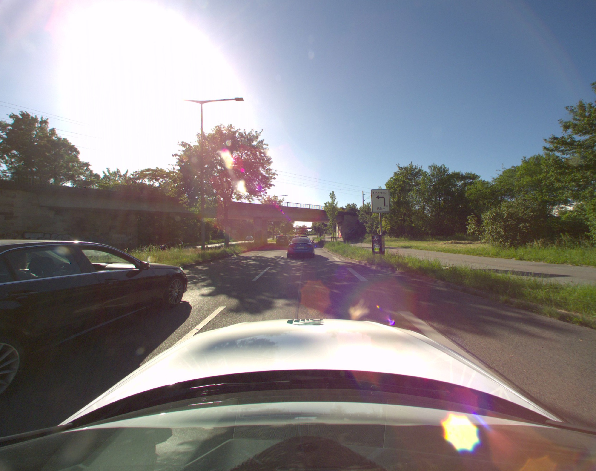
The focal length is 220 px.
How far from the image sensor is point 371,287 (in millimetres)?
6658

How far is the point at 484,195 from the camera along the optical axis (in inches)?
1391

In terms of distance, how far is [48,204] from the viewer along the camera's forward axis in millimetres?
20459

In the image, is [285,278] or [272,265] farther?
[272,265]

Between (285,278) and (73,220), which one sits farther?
(73,220)

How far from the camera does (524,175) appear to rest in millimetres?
32788

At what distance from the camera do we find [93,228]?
25.1m

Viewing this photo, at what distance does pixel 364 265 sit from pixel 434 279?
14.4 ft

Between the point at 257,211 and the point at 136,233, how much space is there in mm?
17127

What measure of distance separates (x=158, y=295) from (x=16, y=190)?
2610cm

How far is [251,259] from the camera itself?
13826 millimetres

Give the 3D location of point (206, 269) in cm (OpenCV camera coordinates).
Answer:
(-431, 156, 1006)

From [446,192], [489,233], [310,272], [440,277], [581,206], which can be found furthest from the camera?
[446,192]

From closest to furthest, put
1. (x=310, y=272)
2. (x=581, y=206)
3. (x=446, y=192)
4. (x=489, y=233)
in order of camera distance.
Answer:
1. (x=310, y=272)
2. (x=581, y=206)
3. (x=489, y=233)
4. (x=446, y=192)

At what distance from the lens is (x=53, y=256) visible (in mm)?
2700

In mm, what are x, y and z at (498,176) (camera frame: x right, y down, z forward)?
(30360, -8791, 34503)

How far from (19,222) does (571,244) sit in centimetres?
3766

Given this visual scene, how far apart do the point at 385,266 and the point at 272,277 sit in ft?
16.9

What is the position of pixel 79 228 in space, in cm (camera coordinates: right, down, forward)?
(-2347, -57, 2349)

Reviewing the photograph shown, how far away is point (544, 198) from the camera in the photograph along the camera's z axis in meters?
12.1

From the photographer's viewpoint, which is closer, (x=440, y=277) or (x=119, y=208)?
(x=440, y=277)

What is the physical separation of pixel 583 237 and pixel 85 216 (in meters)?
39.5

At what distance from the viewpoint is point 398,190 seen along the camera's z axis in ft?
113
